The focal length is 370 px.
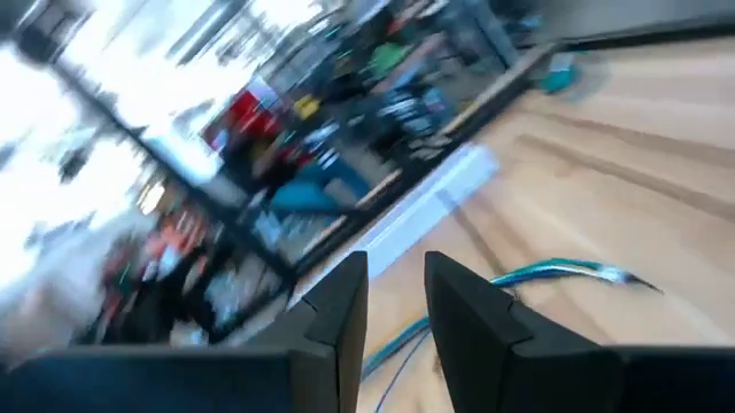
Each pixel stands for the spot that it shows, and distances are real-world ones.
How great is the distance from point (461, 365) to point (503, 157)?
0.514 m

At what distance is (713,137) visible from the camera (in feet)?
1.003

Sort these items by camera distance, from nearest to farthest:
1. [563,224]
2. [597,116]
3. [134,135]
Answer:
1. [563,224]
2. [597,116]
3. [134,135]

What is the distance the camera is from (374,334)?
45.7 centimetres

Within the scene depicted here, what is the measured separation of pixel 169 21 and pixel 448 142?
8.388 feet

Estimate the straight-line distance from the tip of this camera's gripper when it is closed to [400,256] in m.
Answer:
0.458

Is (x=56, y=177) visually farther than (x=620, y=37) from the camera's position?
Yes

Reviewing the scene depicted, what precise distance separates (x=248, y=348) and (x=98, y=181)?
2972mm

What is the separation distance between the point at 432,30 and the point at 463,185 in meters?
2.542

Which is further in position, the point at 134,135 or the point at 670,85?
the point at 134,135

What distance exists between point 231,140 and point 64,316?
5.511 ft

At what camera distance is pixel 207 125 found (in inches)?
98.80

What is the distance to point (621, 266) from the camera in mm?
281

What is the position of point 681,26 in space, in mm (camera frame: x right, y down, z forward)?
(378, -214, 439)

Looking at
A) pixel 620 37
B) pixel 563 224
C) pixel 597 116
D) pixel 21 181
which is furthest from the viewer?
pixel 21 181

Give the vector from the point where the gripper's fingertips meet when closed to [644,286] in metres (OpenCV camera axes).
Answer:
(0.186, 0.038, 0.148)

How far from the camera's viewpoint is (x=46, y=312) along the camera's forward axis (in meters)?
2.507

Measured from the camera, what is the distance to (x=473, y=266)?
16.26 inches

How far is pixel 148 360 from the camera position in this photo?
3.3 centimetres

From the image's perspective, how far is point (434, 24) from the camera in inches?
106.89

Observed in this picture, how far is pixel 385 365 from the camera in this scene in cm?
39.7

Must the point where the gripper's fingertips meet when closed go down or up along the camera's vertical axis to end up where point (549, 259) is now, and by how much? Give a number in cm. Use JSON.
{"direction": "down", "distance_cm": 3.1}

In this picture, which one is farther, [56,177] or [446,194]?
[56,177]

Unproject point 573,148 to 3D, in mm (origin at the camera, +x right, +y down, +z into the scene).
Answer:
(247, -68, 436)

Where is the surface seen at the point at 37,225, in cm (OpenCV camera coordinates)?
(-217.0, 12.9, 242.6)

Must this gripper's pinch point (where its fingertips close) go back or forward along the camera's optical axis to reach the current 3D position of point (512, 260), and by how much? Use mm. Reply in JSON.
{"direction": "forward", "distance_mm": 265}

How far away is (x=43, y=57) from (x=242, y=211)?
0.413m
